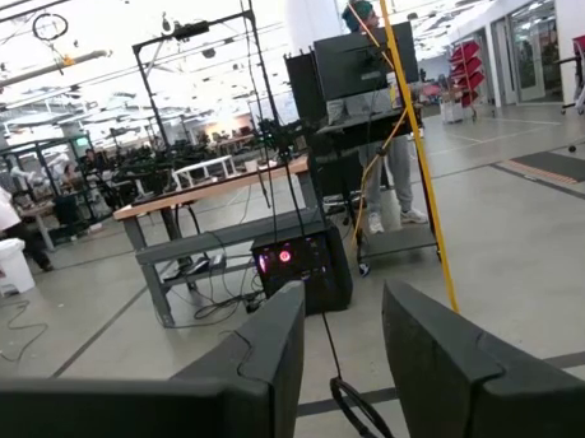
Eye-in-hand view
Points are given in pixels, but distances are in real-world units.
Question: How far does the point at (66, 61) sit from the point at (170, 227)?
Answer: 3.84 metres

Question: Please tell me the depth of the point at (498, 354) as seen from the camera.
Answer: 0.06 metres

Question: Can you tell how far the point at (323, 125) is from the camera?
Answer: 2.55 metres

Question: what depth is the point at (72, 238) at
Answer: 6.26 metres

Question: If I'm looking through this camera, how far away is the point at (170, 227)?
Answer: 2.72 metres

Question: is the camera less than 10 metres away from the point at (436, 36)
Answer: yes

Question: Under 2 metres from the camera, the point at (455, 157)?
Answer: no

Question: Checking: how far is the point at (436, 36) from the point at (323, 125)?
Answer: 4.20 metres

